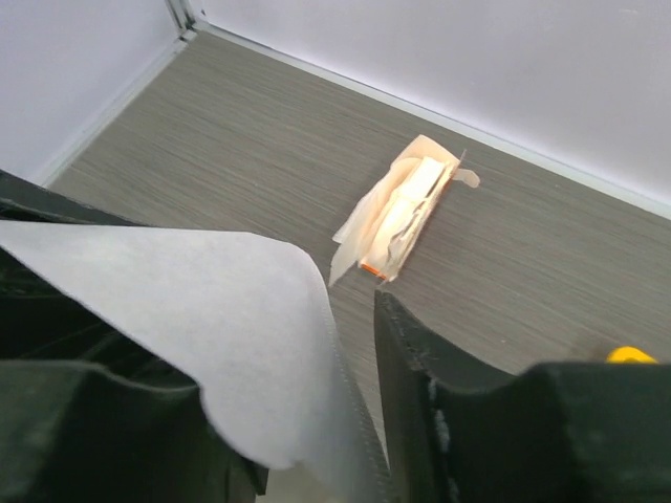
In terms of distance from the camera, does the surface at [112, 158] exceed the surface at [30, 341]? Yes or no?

Yes.

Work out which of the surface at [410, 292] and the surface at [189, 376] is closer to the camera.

In the comparison between the surface at [410, 292] and the surface at [189, 376], the closer to the camera is the surface at [189, 376].

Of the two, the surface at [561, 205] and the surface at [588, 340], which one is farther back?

Looking at the surface at [561, 205] and the surface at [588, 340], the one further back is the surface at [561, 205].

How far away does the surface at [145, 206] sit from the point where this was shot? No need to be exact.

The surface at [145, 206] lies at roughly 59 cm from the camera.

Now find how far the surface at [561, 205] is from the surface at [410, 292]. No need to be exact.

The estimated distance from the surface at [561, 205] to the surface at [410, 292] is 25 cm.

